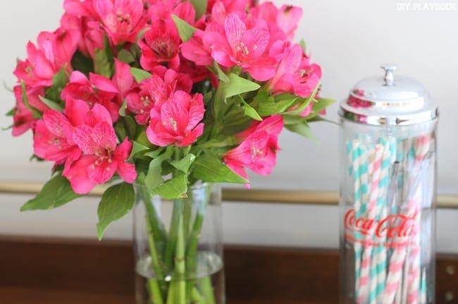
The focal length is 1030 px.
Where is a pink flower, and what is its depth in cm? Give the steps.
Position in the image: (63, 131)
Opposite edges: (37, 155), (99, 105)
Apparent size = sqrt((99 - 37)^2 + (155 - 105)^2) = 80 px
True size: about 7.5 cm
Depth = focal length * true size / apparent size = 1030 * 7.5 / 80 = 96.6 cm
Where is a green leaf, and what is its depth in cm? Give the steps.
Position in the image: (51, 195)
Opposite edges: (21, 210), (70, 186)
Apparent size = sqrt((70 - 21)^2 + (210 - 186)^2) = 55 px
True size: about 5.4 cm
Depth = focal length * true size / apparent size = 1030 * 5.4 / 55 = 101.1 cm
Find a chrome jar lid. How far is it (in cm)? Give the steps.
Position in the image: (389, 100)
Opposite edges: (342, 101), (436, 104)
Apparent size = sqrt((436 - 342)^2 + (104 - 101)^2) = 94 px
True size: about 9.4 cm
Depth = focal length * true size / apparent size = 1030 * 9.4 / 94 = 103.0 cm
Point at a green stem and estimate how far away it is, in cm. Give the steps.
Position in the image: (196, 240)
Opposite edges: (187, 289), (208, 186)
Apparent size = sqrt((208 - 187)^2 + (289 - 186)^2) = 105 px
True size: about 11.0 cm
Depth = focal length * true size / apparent size = 1030 * 11.0 / 105 = 107.9 cm
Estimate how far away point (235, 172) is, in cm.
98.2
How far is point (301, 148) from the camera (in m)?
1.218
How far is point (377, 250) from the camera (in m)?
1.056
